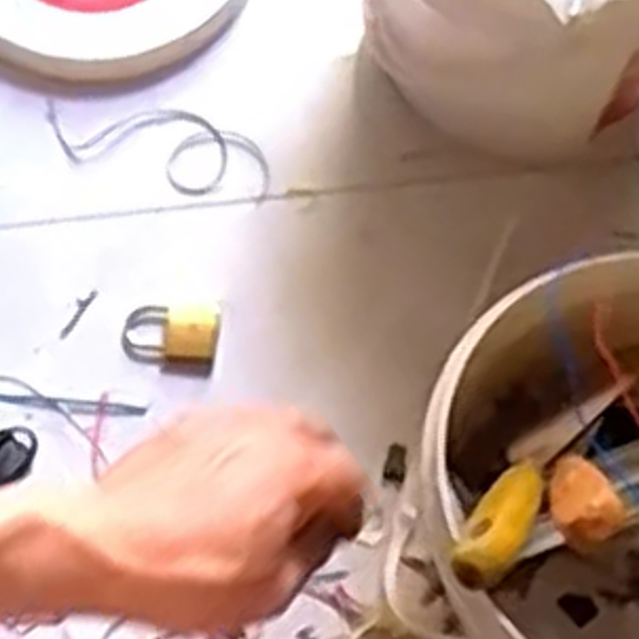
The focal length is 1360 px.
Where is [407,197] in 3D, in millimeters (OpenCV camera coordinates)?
(57, -79, 884)

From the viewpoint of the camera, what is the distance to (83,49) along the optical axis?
0.921 metres

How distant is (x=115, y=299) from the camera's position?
33.88 inches

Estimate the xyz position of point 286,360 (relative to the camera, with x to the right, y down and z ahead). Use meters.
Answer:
(-0.020, 0.024, 0.844)

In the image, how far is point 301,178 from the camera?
35.19 inches

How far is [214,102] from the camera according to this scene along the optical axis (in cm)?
91.0

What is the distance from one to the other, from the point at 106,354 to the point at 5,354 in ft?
0.209

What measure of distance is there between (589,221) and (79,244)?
33.0 cm

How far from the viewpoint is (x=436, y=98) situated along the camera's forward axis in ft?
2.779

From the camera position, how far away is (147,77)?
91.9 centimetres

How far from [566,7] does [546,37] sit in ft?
0.141

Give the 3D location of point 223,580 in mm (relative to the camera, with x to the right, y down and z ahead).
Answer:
(-35, 92, 499)

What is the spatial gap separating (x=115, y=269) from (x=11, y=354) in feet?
0.276

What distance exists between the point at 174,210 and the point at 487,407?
0.790 ft

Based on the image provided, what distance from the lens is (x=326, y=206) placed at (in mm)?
885

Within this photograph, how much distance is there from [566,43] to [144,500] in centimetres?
36.7

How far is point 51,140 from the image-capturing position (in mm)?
910

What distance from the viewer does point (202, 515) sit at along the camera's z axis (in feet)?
1.655
